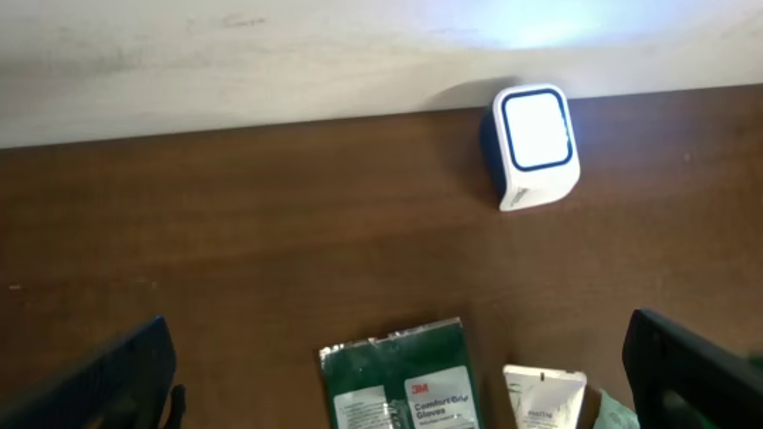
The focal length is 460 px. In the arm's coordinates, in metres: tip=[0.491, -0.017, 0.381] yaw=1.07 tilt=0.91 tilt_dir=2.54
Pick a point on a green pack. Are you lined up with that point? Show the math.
Green pack: at (398, 377)
Spot straight below the gripper: (350, 381)
Offset right in the picture ≈ 0.045 m
Offset up in the picture ≈ 0.004 m
Picture right, in the arm's axes = (cos(yaw), sin(yaw)) = (cos(1.07), sin(1.07)) = (0.480, 0.877)
Picture up, in the arm's axes = (-sin(yaw), cos(yaw)) = (-0.877, 0.480)
Move = offset right × picture right + offset up × picture up = 0.045 × (0.480, 0.877) + 0.004 × (-0.877, 0.480) = (0.018, 0.041) m
Target = tip + move = (0.491, -0.017) + (0.018, 0.041) = (0.509, 0.024) m
Length of the move = √(0.018² + 0.041²) = 0.045 m
Lined up (within 0.02 m)? 0.045 ≥ 0.02, so no
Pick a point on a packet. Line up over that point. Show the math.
Packet: at (546, 391)
Spot straight below the gripper: (350, 381)
Offset right in the picture ≈ 0.182 m
Offset up in the picture ≈ -0.008 m
Picture right, in the arm's axes = (cos(yaw), sin(yaw)) = (cos(1.07), sin(1.07)) = (0.480, 0.877)
Picture up, in the arm's axes = (-sin(yaw), cos(yaw)) = (-0.877, 0.480)
Move = offset right × picture right + offset up × picture up = 0.182 × (0.480, 0.877) + (-0.008) × (-0.877, 0.480) = (0.094, 0.156) m
Target = tip + move = (0.491, -0.017) + (0.094, 0.156) = (0.585, 0.139) m
Length of the move = √(0.094² + 0.156²) = 0.182 m
Already lined up (within 0.02 m)? 0.182 ≥ 0.02, so no
